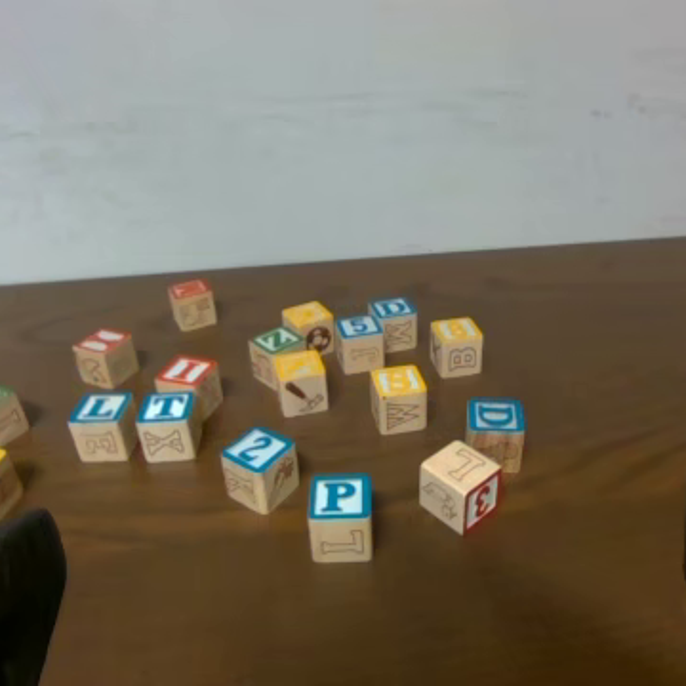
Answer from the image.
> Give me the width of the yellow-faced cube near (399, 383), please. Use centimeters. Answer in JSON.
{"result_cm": 3.2}
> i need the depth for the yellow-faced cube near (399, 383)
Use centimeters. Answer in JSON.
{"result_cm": 38.1}
